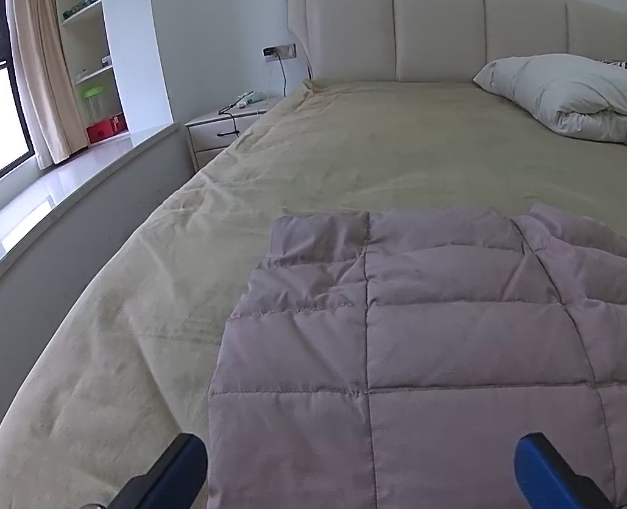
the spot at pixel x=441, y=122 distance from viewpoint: 969 millimetres
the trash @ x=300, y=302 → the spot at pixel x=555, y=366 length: trash not found
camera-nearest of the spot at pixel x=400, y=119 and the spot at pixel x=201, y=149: the spot at pixel x=400, y=119
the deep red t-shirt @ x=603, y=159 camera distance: not visible
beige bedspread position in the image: x=420, y=161
